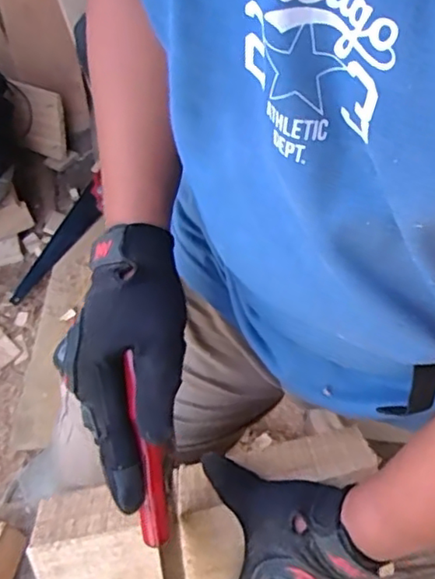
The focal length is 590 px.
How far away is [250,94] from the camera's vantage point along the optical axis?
0.28 m

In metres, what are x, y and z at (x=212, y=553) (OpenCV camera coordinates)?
(-0.003, 0.214, 0.524)

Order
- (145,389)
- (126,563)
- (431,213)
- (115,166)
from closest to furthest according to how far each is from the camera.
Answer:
(431,213) → (145,389) → (115,166) → (126,563)

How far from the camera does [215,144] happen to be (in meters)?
0.34

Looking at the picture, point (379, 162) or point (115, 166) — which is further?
point (115, 166)

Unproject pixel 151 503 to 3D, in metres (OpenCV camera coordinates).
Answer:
(-0.043, 0.138, 0.416)

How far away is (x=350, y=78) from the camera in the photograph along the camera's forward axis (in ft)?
0.80

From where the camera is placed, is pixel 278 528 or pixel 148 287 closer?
pixel 148 287

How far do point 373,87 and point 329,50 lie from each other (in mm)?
30

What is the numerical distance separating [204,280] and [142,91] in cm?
17.6

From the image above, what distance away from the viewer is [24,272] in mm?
1582

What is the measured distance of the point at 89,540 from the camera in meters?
0.51

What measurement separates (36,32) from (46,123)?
246 millimetres

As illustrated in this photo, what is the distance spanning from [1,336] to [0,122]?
0.55 metres

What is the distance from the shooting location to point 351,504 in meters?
0.45

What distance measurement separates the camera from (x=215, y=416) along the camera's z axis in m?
0.59

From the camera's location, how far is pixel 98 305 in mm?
407

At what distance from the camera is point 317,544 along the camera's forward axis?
451 mm

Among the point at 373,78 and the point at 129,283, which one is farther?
the point at 129,283

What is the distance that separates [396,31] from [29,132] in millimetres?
1572

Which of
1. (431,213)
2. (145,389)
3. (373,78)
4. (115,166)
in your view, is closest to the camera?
(373,78)

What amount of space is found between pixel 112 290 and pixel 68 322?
108.0cm

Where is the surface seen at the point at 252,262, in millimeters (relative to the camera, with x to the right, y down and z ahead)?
(23, -19, 385)
